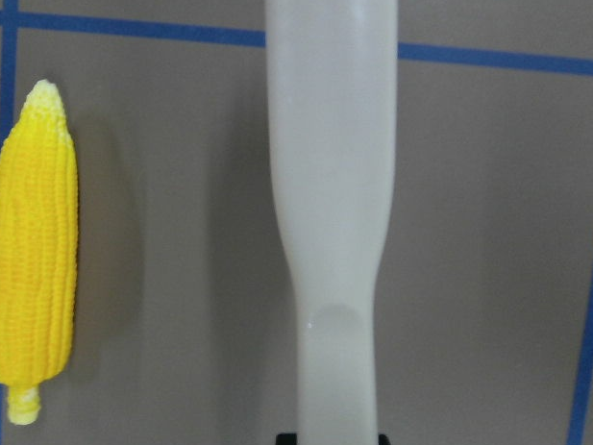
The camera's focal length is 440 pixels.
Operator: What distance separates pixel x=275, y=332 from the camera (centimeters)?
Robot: 29.3cm
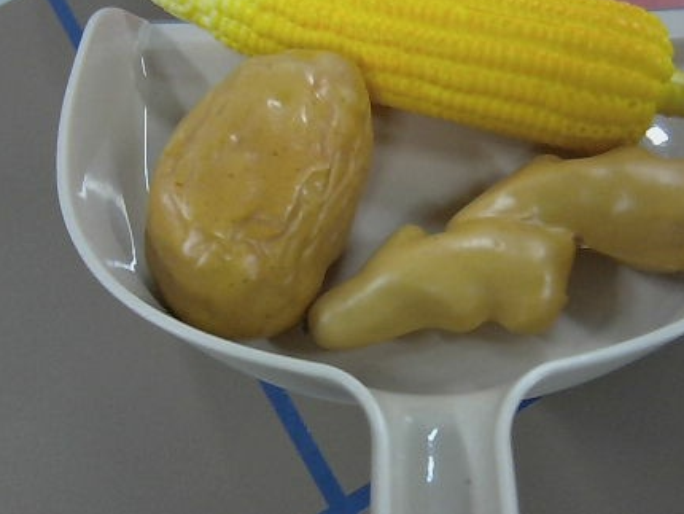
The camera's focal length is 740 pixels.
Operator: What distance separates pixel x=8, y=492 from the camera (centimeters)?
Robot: 38.8cm
